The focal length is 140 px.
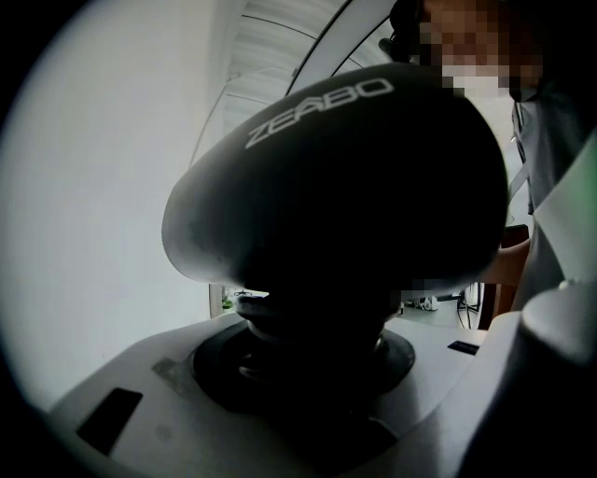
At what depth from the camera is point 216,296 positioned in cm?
138.4

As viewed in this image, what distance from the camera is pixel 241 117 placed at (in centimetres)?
95.4

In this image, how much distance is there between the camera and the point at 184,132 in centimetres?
35.2
